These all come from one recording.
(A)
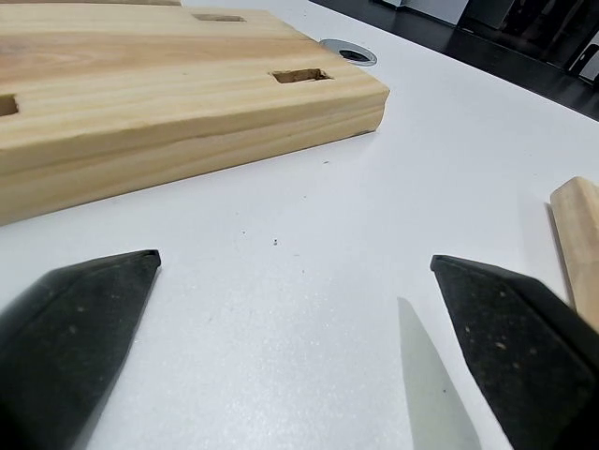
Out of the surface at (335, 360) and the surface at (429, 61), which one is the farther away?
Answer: The surface at (429, 61).
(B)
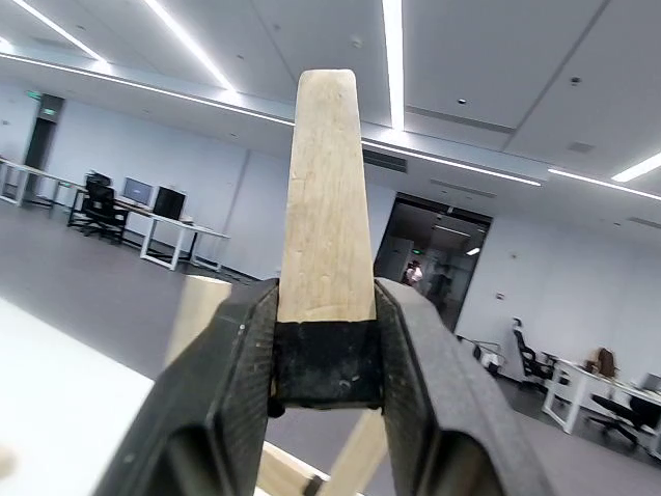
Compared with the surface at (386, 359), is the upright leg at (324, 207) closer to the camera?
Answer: No.
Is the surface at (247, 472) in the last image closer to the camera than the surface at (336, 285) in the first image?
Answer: Yes.
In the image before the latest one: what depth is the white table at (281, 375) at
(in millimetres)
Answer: 86 mm.
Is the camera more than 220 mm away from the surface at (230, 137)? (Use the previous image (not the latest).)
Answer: No.
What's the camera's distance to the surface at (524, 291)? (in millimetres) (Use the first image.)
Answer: 63 mm.
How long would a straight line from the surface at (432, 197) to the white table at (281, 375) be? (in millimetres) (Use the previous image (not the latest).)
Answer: 126 mm.
